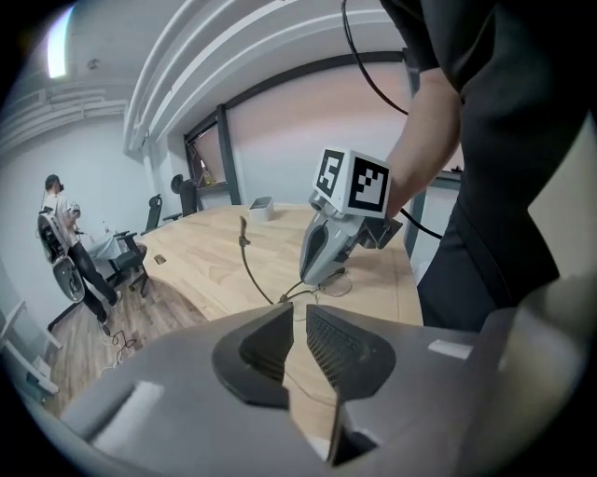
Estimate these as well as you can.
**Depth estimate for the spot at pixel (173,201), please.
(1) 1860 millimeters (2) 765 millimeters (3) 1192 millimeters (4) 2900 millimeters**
1

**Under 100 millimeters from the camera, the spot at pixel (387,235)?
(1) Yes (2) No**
2

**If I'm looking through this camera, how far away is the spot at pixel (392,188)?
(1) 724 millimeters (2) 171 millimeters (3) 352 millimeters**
2

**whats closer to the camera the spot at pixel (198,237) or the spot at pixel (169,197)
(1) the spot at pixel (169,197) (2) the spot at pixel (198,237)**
2

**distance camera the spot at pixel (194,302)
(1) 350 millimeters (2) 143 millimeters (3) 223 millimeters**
3

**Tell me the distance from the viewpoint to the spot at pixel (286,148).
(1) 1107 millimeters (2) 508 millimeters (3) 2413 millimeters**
1

